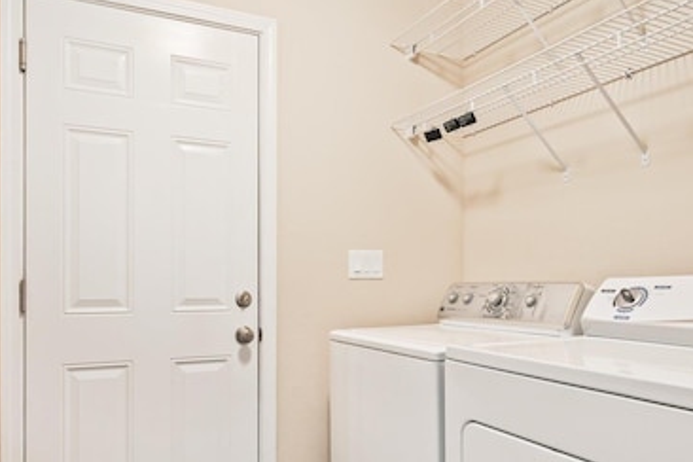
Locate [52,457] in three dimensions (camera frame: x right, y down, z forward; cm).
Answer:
(-99, 76, 173)

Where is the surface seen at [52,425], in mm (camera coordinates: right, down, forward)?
(-994, 656, 1748)

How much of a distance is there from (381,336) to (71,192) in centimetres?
117

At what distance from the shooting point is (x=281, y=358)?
7.09 feet

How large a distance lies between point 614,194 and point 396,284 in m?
0.92

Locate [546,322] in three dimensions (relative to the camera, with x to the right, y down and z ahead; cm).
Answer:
(66, 31, 184)

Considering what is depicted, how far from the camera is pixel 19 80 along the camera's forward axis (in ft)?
5.98

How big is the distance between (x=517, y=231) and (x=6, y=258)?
1.92 meters

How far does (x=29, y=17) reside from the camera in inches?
73.3

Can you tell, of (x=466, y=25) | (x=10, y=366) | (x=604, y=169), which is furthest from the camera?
(x=466, y=25)

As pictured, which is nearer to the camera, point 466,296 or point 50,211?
point 50,211

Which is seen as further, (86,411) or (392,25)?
(392,25)

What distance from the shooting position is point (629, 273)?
74.8 inches

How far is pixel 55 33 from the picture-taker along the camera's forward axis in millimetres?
1897

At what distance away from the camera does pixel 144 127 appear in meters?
1.99

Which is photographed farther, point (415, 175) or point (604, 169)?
point (415, 175)

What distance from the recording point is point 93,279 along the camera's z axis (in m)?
1.86

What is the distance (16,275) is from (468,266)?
186cm

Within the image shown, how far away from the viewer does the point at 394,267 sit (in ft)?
8.04

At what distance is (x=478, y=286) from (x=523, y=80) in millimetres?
833

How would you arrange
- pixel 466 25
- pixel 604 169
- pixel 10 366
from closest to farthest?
pixel 10 366
pixel 604 169
pixel 466 25

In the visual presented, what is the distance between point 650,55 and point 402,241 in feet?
3.67

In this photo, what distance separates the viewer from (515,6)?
2.27 meters
